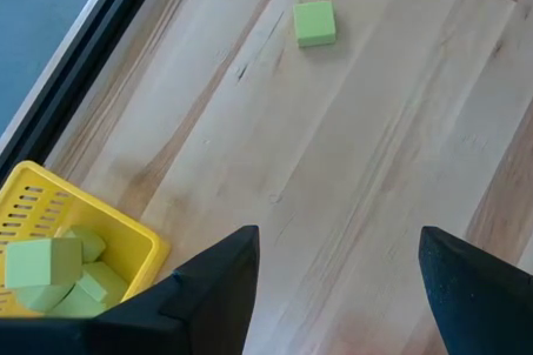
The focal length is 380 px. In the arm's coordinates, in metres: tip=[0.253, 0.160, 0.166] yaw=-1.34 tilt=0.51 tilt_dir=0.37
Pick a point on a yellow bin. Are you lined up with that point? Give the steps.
Yellow bin: pixel (51, 260)
Going straight down, the gripper lands at: (343, 242)
Offset right in the picture ≈ -0.183 m
Offset up in the picture ≈ -0.010 m
Picture right, in the arm's axes = (cos(yaw), sin(yaw)) = (cos(-1.34), sin(-1.34)) = (0.229, -0.973)
Picture up, in the arm's axes = (-sin(yaw), cos(yaw)) = (0.973, 0.229)
Move = offset right * picture right + offset up * picture up = -0.183 * (0.229, -0.973) + (-0.010) * (0.973, 0.229) = (-0.052, 0.176) m
New position = tip + move = (0.253, 0.160) + (-0.052, 0.176) = (0.201, 0.336) m
Length of the move = sqrt((-0.052)^2 + 0.176^2) = 0.184 m
Lined up (within 0.02 m)? 0.184 >= 0.02, so no
